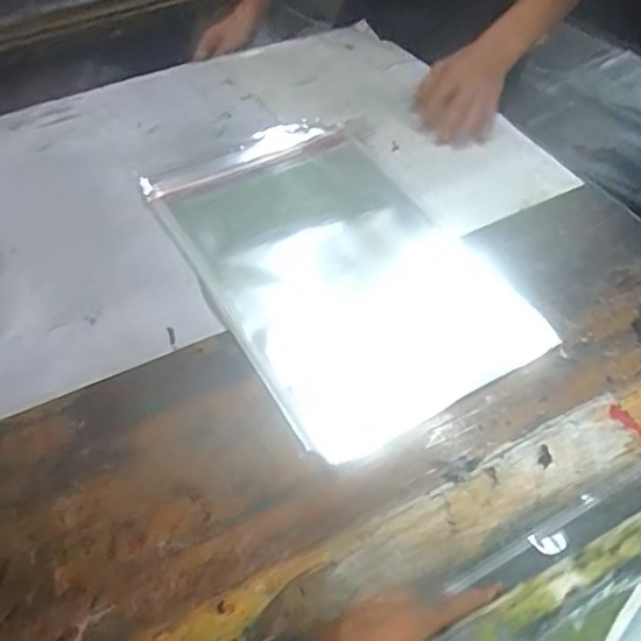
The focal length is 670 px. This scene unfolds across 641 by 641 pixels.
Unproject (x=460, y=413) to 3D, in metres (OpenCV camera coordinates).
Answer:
(0.120, 0.079, 0.569)

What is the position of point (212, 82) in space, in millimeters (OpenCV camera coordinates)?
(-146, -323, 904)

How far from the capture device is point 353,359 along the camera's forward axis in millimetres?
602

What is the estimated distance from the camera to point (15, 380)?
1.922 ft

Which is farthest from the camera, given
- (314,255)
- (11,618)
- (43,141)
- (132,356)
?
(43,141)

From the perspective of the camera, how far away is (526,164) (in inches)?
31.47

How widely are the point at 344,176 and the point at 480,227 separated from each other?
0.16 meters

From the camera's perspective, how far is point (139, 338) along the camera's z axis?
0.62m

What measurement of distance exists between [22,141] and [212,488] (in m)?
0.55

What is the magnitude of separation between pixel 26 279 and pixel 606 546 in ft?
1.81

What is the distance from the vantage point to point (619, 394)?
0.59 metres

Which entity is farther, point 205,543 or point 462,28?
point 462,28

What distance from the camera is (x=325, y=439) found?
55.0 cm

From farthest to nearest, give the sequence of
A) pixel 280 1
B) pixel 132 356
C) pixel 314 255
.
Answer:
1. pixel 280 1
2. pixel 314 255
3. pixel 132 356

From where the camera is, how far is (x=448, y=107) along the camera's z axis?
831mm

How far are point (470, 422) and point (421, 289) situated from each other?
151mm

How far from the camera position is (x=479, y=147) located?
815 millimetres

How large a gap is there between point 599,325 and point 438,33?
0.60 meters

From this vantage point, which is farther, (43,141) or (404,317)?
(43,141)

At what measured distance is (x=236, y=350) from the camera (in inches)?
24.42

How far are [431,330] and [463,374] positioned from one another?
5.5cm

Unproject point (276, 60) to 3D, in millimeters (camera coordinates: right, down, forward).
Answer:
(-61, -366, 936)

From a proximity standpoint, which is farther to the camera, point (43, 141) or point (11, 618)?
point (43, 141)
